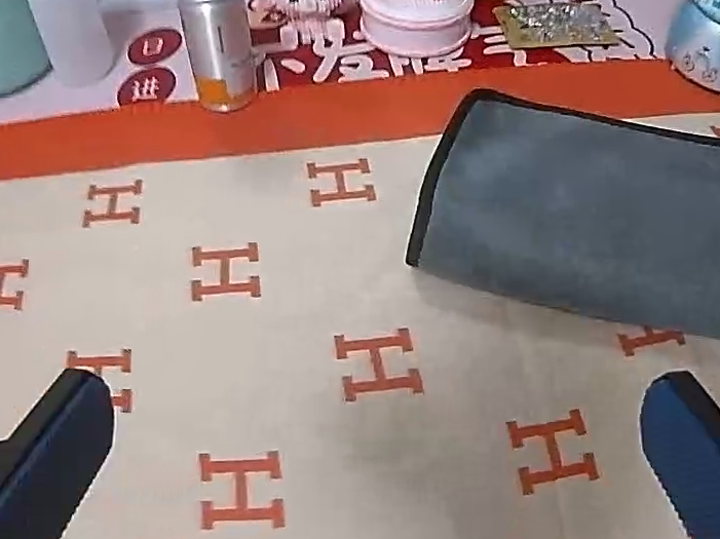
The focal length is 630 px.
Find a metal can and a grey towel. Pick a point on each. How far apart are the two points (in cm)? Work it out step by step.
Metal can: at (211, 0), depth ≈ 45.4 cm
Grey towel: at (559, 208), depth ≈ 42.8 cm
Difference in the image plane ≈ 29.7 cm
Depth difference = 45.4 - 42.8 = 2.6 cm
Total distance = √(difference in the image plane² + depth difference²) = √(29.7² + 2.6²) = 29.8 cm
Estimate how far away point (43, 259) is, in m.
0.421
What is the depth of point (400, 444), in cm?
33.5
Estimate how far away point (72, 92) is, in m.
0.549
